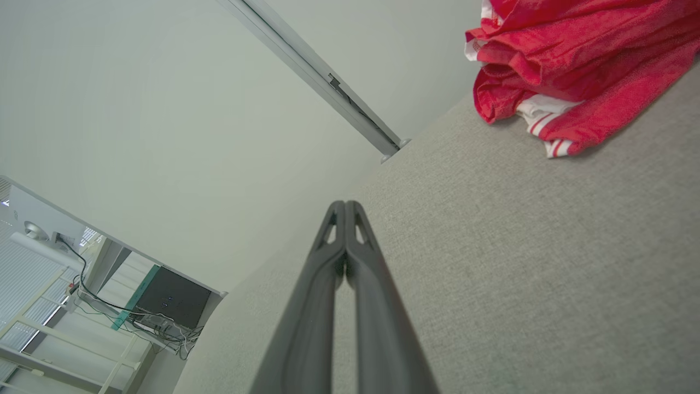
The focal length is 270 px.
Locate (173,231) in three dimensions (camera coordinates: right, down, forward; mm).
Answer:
(-655, 146, 991)

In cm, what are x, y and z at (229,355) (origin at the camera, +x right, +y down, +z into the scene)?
(-19.2, 26.5, 42.5)

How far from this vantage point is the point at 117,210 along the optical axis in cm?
94.2

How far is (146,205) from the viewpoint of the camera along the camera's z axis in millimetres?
921

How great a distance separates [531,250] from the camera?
0.598 feet

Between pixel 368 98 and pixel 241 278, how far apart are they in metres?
0.92

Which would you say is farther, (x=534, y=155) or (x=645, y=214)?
(x=534, y=155)

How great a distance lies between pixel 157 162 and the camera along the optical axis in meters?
0.82

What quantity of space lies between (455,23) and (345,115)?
12.55 inches

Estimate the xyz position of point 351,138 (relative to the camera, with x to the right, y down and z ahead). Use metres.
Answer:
(0.010, -0.151, 0.743)

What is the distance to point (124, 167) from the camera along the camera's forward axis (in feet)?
2.74

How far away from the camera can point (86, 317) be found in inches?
90.65

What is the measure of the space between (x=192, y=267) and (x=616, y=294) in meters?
1.29

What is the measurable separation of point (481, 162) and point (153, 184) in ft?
3.20

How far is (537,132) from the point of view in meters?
0.23

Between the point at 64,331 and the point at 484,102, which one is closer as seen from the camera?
the point at 484,102

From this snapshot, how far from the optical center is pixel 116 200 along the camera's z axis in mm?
915

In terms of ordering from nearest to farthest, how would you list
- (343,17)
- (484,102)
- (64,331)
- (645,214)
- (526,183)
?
1. (645,214)
2. (526,183)
3. (484,102)
4. (343,17)
5. (64,331)

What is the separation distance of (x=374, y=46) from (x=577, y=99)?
491mm

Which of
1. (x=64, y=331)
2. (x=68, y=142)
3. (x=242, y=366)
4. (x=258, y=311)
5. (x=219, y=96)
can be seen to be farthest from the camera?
(x=64, y=331)

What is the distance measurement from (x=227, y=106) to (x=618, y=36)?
2.444 ft

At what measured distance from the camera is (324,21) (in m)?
0.58

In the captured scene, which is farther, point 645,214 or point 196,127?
point 196,127
